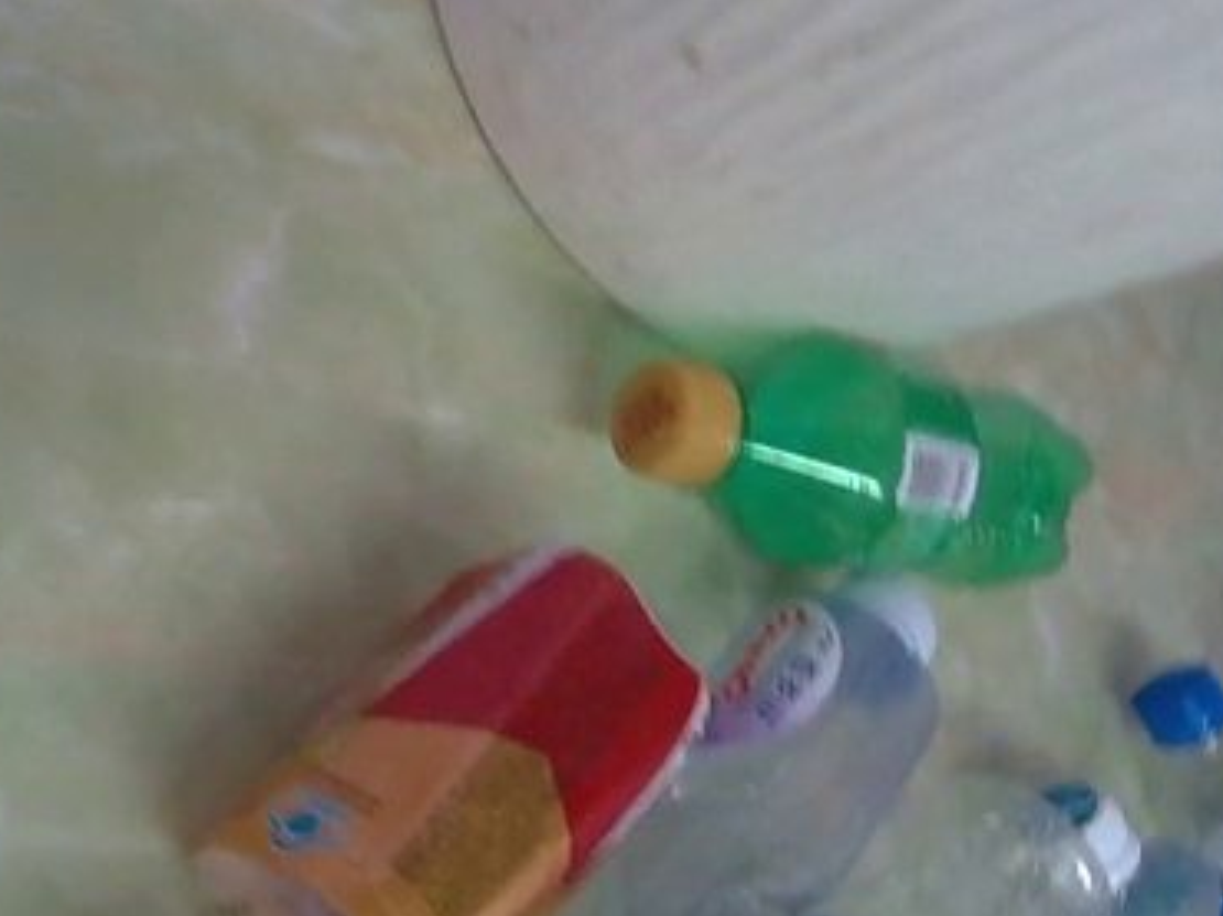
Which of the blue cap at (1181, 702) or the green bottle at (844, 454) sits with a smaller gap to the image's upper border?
the green bottle

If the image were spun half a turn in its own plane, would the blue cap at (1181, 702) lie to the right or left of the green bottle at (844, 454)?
left

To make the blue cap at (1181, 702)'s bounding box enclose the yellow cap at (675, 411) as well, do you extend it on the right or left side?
left

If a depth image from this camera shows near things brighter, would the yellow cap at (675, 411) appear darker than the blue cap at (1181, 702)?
no

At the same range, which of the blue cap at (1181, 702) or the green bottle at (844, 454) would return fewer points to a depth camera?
the blue cap

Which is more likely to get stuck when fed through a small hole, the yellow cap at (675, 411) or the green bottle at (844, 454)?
the green bottle

